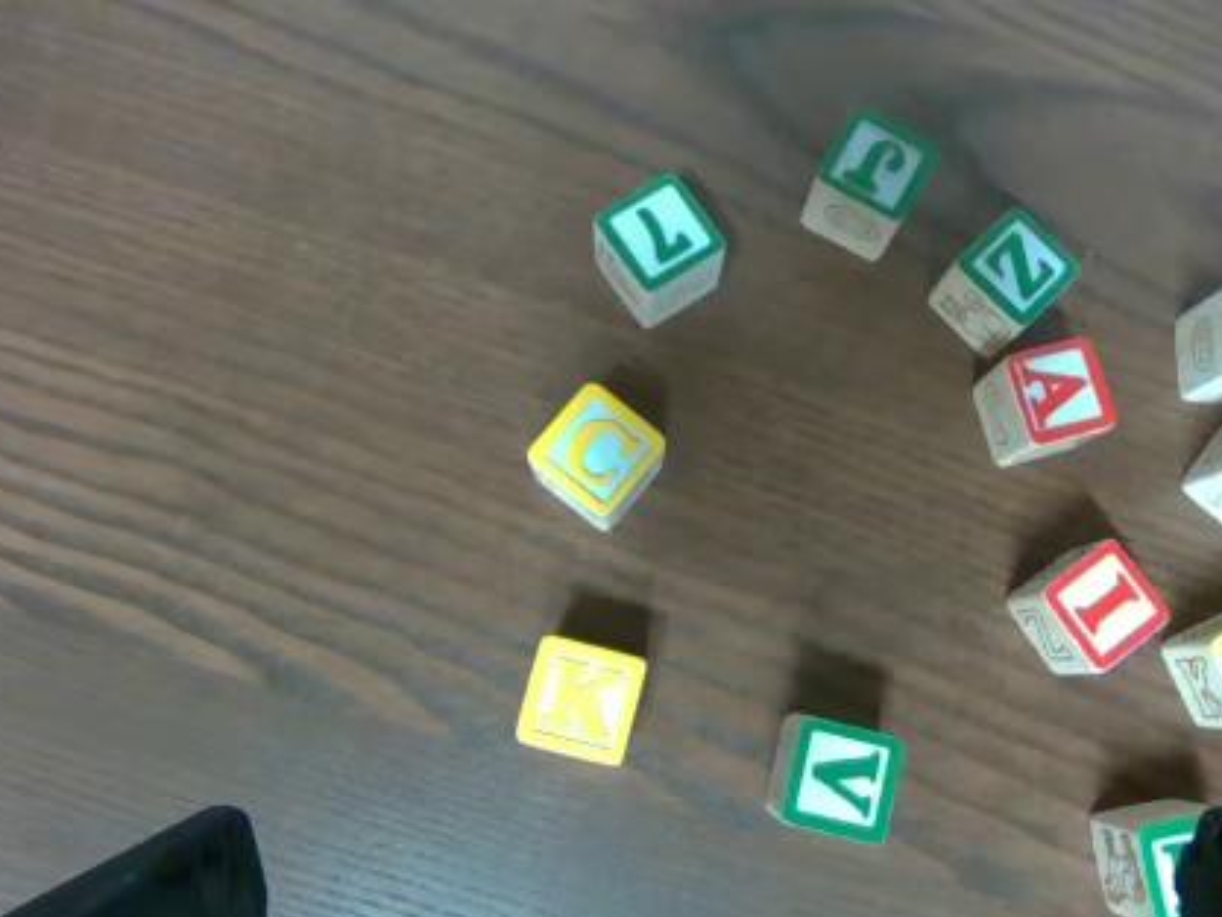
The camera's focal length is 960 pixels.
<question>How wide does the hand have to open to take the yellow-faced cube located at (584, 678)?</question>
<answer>My estimate is 1.2 inches.</answer>
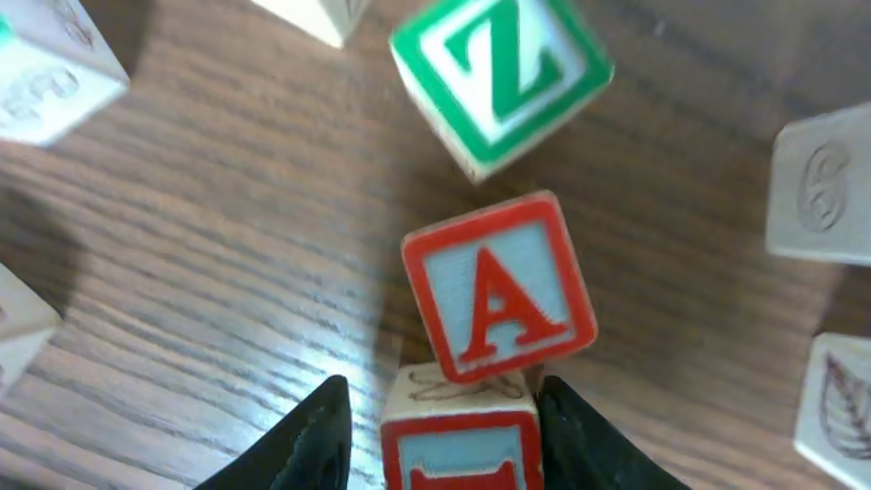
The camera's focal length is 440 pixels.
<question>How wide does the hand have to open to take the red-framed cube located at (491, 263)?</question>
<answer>My estimate is 1.2 inches.</answer>
